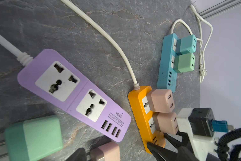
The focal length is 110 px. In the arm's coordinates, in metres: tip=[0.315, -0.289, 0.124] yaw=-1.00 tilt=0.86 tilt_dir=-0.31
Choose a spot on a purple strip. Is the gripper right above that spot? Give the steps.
Purple strip: at (74, 92)
Going straight down, the gripper lands at: (84, 128)
Offset right in the picture ≈ -0.025 m
Offset up in the picture ≈ 0.054 m
Picture right, in the arm's axes = (cos(yaw), sin(yaw)) = (cos(-1.00), sin(-1.00)) = (0.540, -0.841)
Picture up, in the arm's axes = (-sin(yaw), cos(yaw)) = (0.841, 0.540)
Move = offset right · picture right + offset up · picture up = -0.025 · (0.540, -0.841) + 0.054 · (0.841, 0.540) = (0.032, 0.050) m
Target = tip + move = (0.315, -0.289) + (0.032, 0.050) = (0.347, -0.239) m
Length of the move = √(0.032² + 0.050²) = 0.059 m
Lined up (within 0.02 m)? 0.059 ≥ 0.02, so no
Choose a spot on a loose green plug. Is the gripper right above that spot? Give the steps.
Loose green plug: at (33, 141)
Going straight down, the gripper lands at: (84, 128)
Offset right in the picture ≈ -0.063 m
Offset up in the picture ≈ 0.004 m
Picture right, in the arm's axes = (cos(yaw), sin(yaw)) = (cos(-1.00), sin(-1.00)) = (0.540, -0.841)
Picture up, in the arm's axes = (-sin(yaw), cos(yaw)) = (0.841, 0.540)
Move = offset right · picture right + offset up · picture up = -0.063 · (0.540, -0.841) + 0.004 · (0.841, 0.540) = (-0.031, 0.055) m
Target = tip + move = (0.315, -0.289) + (-0.031, 0.055) = (0.284, -0.234) m
Length of the move = √((-0.031)² + 0.055²) = 0.063 m
Lined up (within 0.02 m)? 0.063 ≥ 0.02, so no
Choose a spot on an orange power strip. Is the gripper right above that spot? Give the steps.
Orange power strip: at (137, 105)
Going straight down, the gripper lands at: (84, 128)
Offset right in the picture ≈ 0.097 m
Offset up in the picture ≈ 0.032 m
Picture right, in the arm's axes = (cos(yaw), sin(yaw)) = (cos(-1.00), sin(-1.00)) = (0.540, -0.841)
Picture up, in the arm's axes = (-sin(yaw), cos(yaw)) = (0.841, 0.540)
Move = offset right · picture right + offset up · picture up = 0.097 · (0.540, -0.841) + 0.032 · (0.841, 0.540) = (0.079, -0.064) m
Target = tip + move = (0.315, -0.289) + (0.079, -0.064) = (0.394, -0.353) m
Length of the move = √(0.079² + (-0.064)²) = 0.102 m
Lined up (within 0.02 m)? 0.102 ≥ 0.02, so no
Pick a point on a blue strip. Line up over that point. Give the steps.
Blue strip: at (167, 66)
Going straight down, the gripper lands at: (84, 128)
Offset right in the picture ≈ 0.209 m
Offset up in the picture ≈ 0.127 m
Picture right, in the arm's axes = (cos(yaw), sin(yaw)) = (cos(-1.00), sin(-1.00)) = (0.540, -0.841)
Picture up, in the arm's axes = (-sin(yaw), cos(yaw)) = (0.841, 0.540)
Move = offset right · picture right + offset up · picture up = 0.209 · (0.540, -0.841) + 0.127 · (0.841, 0.540) = (0.220, -0.107) m
Target = tip + move = (0.315, -0.289) + (0.220, -0.107) = (0.535, -0.396) m
Length of the move = √(0.220² + (-0.107)²) = 0.245 m
Lined up already (within 0.02 m)? 0.245 ≥ 0.02, so no
